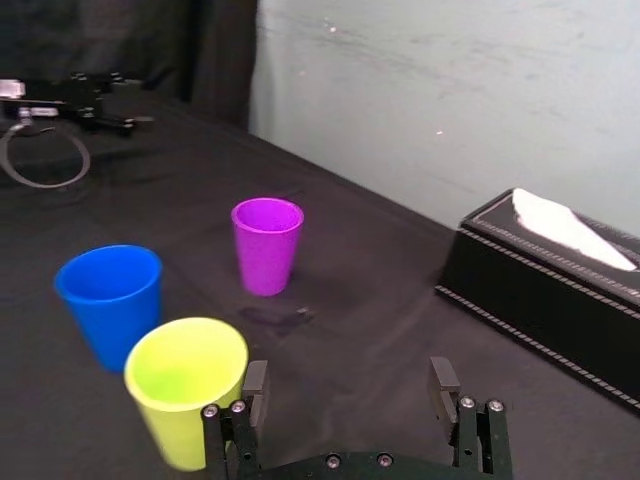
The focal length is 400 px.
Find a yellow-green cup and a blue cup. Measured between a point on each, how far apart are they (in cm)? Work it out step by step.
Yellow-green cup: pixel (189, 387), depth ≈ 25.9 cm
Blue cup: pixel (110, 303), depth ≈ 24.9 cm
Gap in the image plane ≈ 7.4 cm
Depth gap = 25.9 − 24.9 = 1.0 cm
Straight-line distance = √(gap in the image plane² + depth gap²) = √(7.4² + 1.0²) = 7.5 cm
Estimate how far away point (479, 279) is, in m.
0.381
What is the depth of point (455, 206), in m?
0.810
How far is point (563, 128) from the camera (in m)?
0.633
